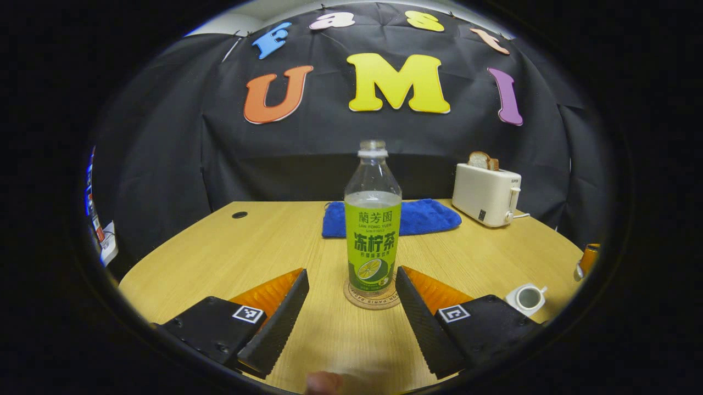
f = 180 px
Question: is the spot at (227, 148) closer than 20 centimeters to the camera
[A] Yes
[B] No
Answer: [B] No

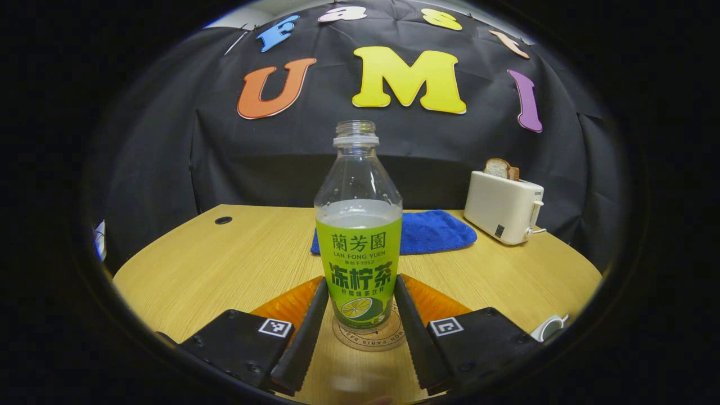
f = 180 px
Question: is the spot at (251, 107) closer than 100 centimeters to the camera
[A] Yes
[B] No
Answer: [A] Yes

